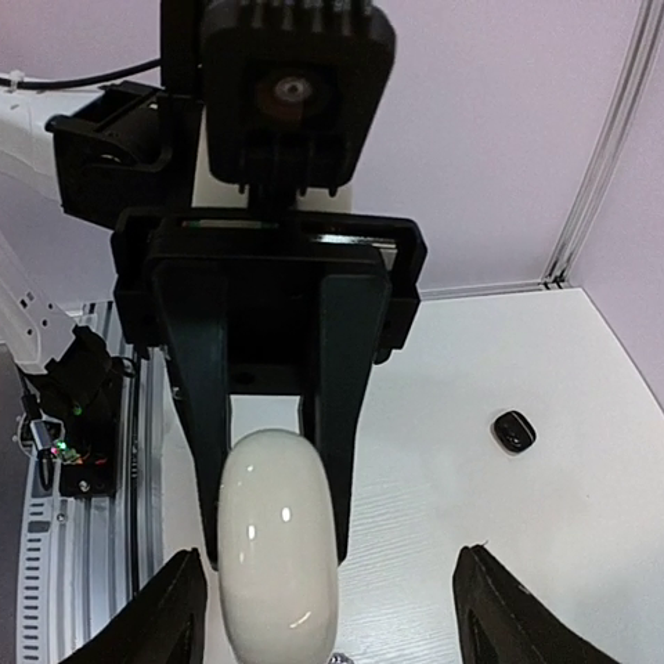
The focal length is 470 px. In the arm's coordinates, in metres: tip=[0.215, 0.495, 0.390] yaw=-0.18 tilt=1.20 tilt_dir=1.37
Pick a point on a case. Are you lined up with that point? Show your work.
Case: pixel (278, 555)
Where the gripper would land if lowered vertically: (330, 573)
Error right in the image ≈ -0.011 m
Error up in the image ≈ -0.001 m
Image right, in the arm's axes = (cos(yaw), sin(yaw)) = (cos(-0.18), sin(-0.18)) = (0.984, -0.179)
Image up, in the arm's axes = (-sin(yaw), cos(yaw)) = (0.179, 0.984)
Move = error right · image right + error up · image up = -0.011 · (0.984, -0.179) + (-0.001) · (0.179, 0.984) = (-0.011, 0.001) m
Target = tip + move = (0.215, 0.495) + (-0.011, 0.001) = (0.204, 0.496) m
Length of the move = √((-0.011)² + 0.001²) = 0.011 m
Lined up (within 0.02 m)? 0.011 < 0.02, so yes
